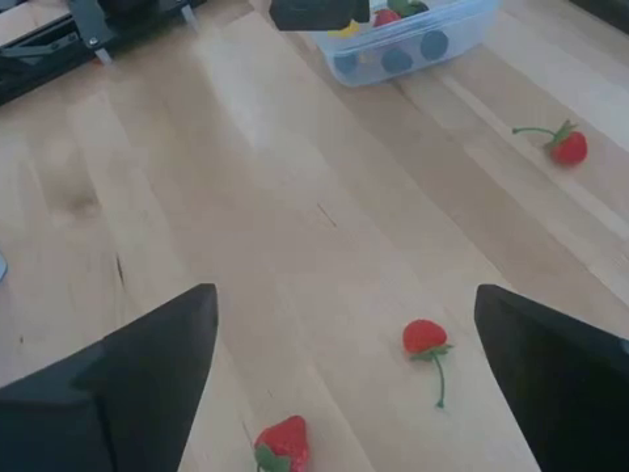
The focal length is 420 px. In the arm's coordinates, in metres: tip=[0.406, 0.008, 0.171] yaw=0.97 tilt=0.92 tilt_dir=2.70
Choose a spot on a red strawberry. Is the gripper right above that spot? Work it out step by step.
Red strawberry: at (281, 447)
Spot straight below the gripper: (396, 411)
Offset right in the picture ~ -0.064 m
Offset up in the picture ~ -0.021 m
Picture right, in the arm's axes = (cos(yaw), sin(yaw)) = (cos(0.97), sin(0.97)) = (0.565, 0.825)
Picture up, in the arm's axes = (-sin(yaw), cos(yaw)) = (-0.825, 0.565)
Move = offset right * picture right + offset up * picture up = -0.064 * (0.565, 0.825) + (-0.021) * (-0.825, 0.565) = (-0.019, -0.065) m
New position = tip + move = (0.406, 0.008) + (-0.019, -0.065) = (0.387, -0.057) m
Distance to move = sqrt((-0.019)**2 + (-0.065)**2) = 0.068 m
Lined up (within 0.02 m)? 0.068 >= 0.02, so no
